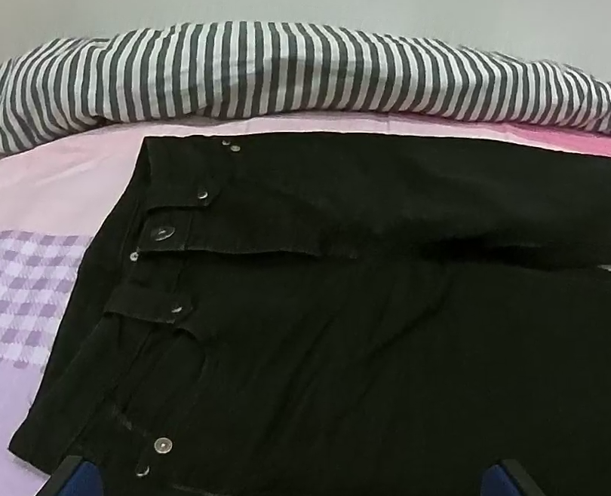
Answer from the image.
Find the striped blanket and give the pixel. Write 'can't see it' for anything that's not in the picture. x=304, y=80
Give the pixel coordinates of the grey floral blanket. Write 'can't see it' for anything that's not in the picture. can't see it
